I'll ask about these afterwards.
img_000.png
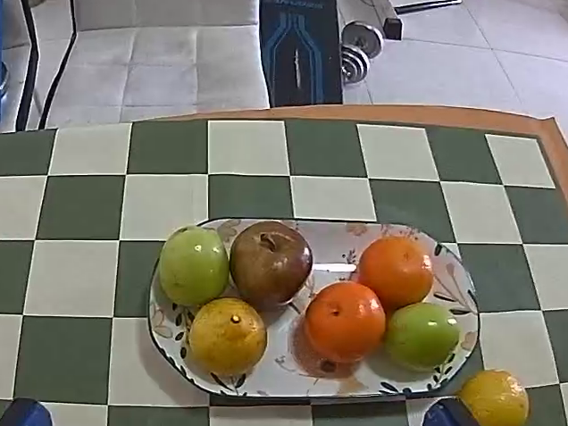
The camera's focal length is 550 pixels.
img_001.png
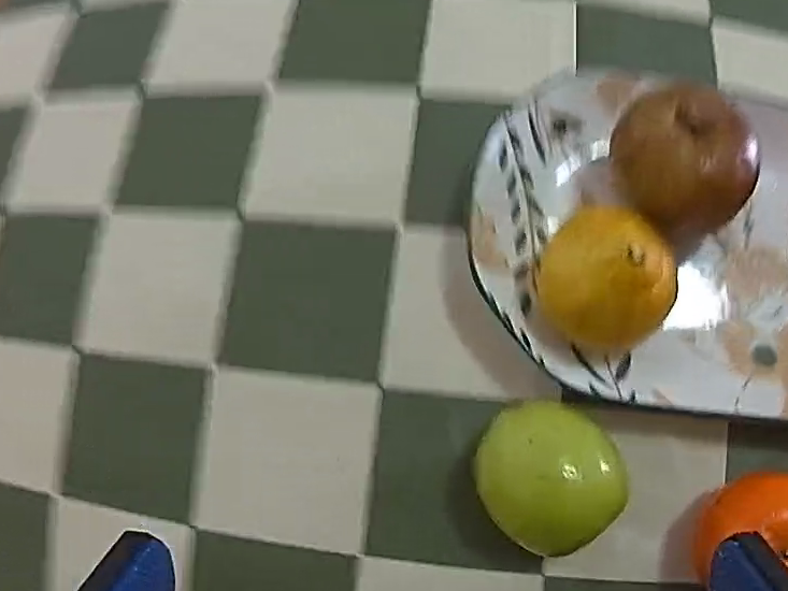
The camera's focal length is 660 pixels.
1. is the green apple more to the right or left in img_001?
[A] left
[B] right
[B] right
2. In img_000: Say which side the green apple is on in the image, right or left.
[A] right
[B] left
[B] left
